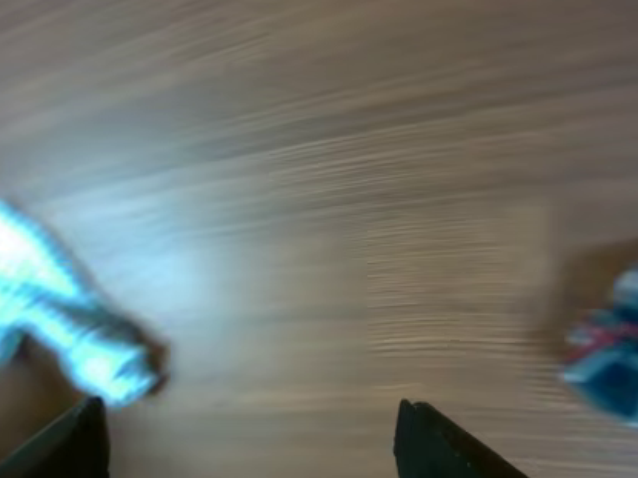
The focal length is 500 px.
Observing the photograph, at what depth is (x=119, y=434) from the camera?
0.319 meters

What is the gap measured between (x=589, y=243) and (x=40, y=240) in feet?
1.105

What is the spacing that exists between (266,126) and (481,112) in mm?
116

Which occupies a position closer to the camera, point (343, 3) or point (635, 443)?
point (635, 443)

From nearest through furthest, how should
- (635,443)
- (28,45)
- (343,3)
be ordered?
(635,443), (343,3), (28,45)

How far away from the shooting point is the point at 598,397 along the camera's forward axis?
215 mm

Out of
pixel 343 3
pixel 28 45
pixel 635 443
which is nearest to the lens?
pixel 635 443

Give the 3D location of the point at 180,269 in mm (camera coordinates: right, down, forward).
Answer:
(-88, 19, 307)

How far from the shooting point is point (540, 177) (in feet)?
0.823

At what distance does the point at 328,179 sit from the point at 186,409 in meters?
0.167

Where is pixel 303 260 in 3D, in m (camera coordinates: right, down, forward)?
(-0.010, 0.012, 0.284)

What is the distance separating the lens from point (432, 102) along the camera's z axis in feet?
0.869

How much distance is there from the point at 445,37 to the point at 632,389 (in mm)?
181

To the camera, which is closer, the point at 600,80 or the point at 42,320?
the point at 600,80

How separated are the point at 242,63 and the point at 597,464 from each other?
277 mm

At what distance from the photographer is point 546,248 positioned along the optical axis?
250 millimetres

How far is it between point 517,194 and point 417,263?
5.8 cm

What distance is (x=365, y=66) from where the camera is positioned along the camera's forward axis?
0.275 m

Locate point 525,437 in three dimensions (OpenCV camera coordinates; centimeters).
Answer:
(9.8, 9.6, 25.2)

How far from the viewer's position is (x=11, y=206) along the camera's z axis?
1.144ft

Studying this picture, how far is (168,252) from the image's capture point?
1.015 ft

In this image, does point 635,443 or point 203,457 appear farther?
point 203,457

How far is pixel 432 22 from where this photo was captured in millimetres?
265
